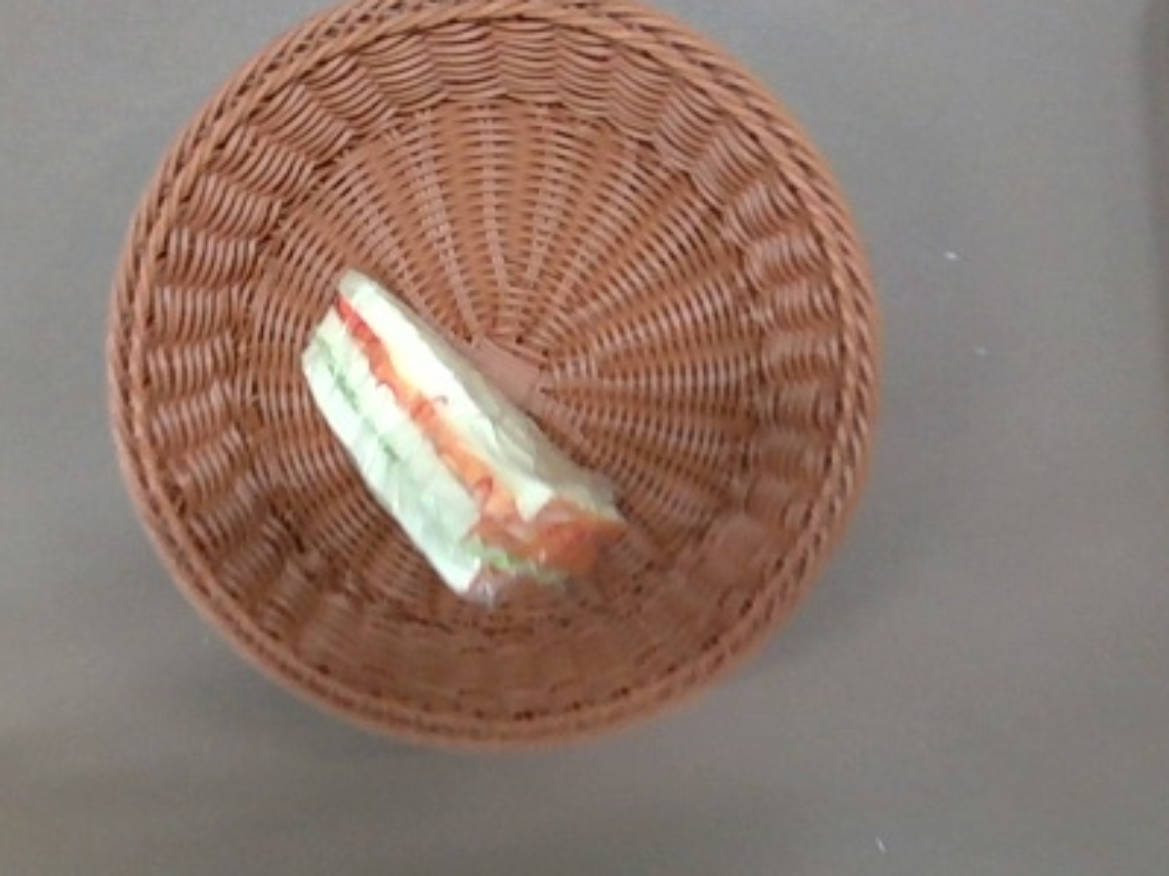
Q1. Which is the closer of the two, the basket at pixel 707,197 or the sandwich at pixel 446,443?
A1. The sandwich.

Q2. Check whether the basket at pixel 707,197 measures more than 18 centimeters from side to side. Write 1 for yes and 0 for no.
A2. 1

